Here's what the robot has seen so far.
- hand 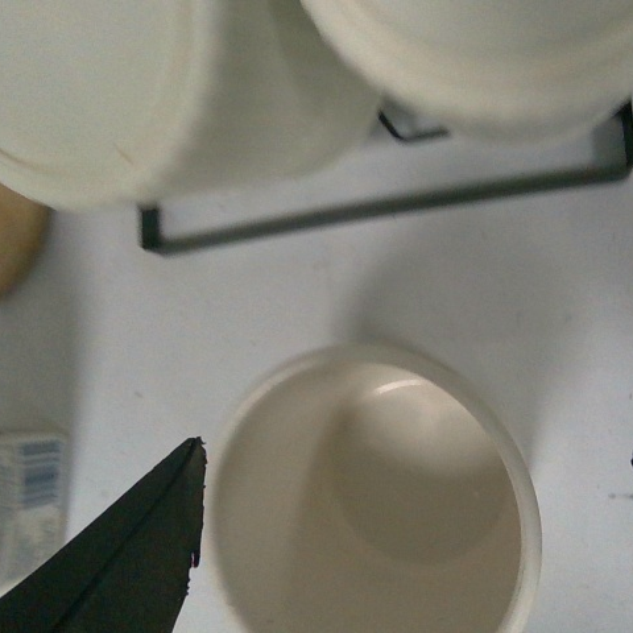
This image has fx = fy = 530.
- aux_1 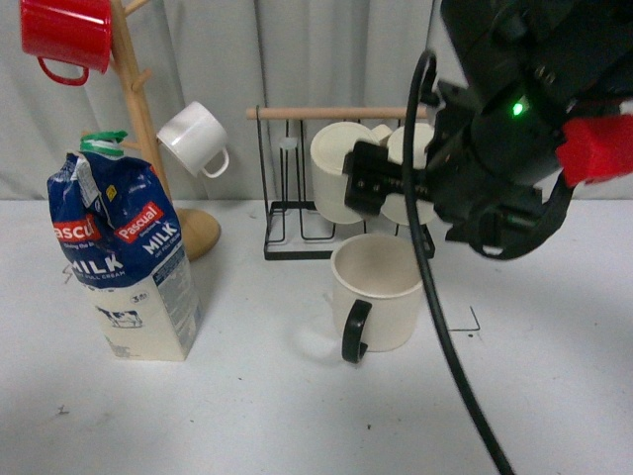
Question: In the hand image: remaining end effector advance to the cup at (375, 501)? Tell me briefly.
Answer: Looks like 7.5 cm.

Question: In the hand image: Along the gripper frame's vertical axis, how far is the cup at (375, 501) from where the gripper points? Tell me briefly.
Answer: Offset is 10.3 cm down.

